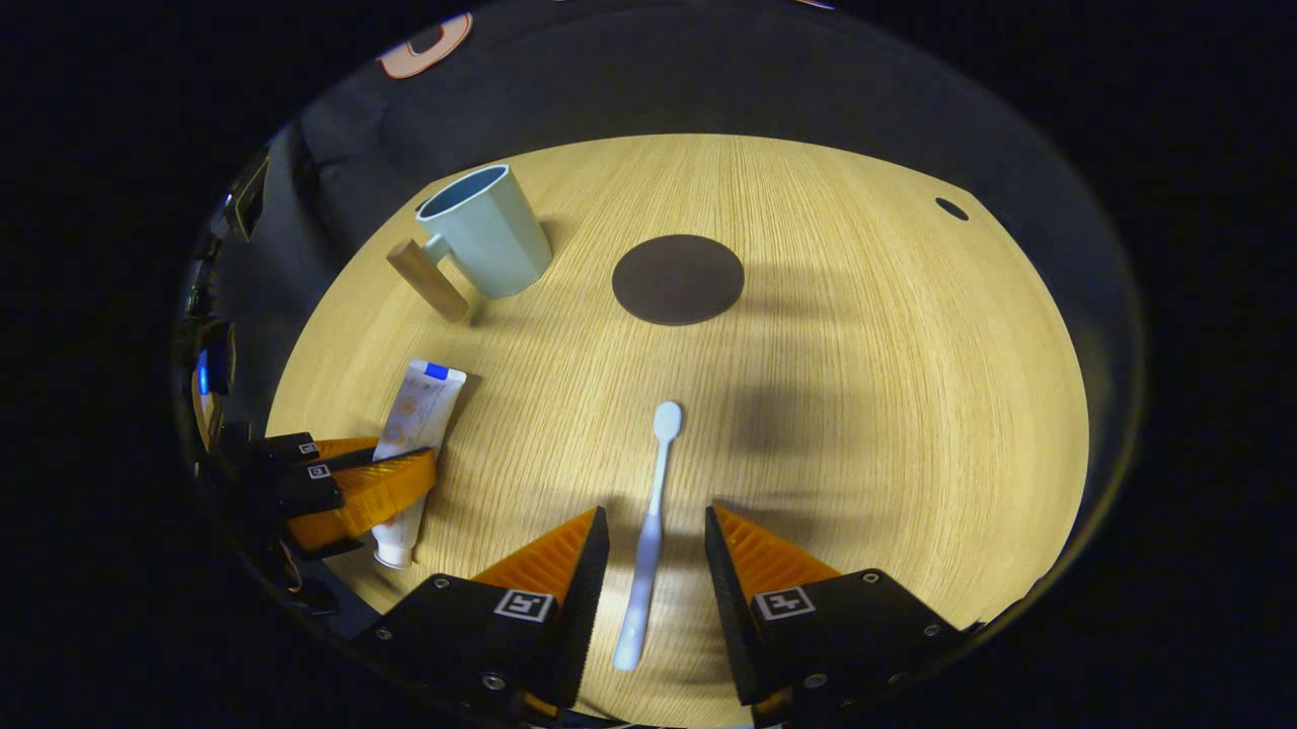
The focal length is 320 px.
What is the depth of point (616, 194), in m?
0.264
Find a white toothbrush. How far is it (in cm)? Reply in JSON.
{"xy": [652, 527], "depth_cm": 13.3}
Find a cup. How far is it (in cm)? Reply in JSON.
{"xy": [484, 243], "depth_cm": 17.1}
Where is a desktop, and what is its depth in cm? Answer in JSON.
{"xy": [861, 405], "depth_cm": 14.4}
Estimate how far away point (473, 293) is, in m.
0.228
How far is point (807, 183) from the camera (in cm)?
24.2
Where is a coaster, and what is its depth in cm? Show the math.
Pixel: (678, 279)
Endpoints: (612, 279), (744, 279)
Size in pixels = 744 − 612 = 132 px
Real size ≈ 8.5 cm
Distance from the camera = focal length × real size / size in pixels = 320 × 8.5 / 132 = 20.6 cm
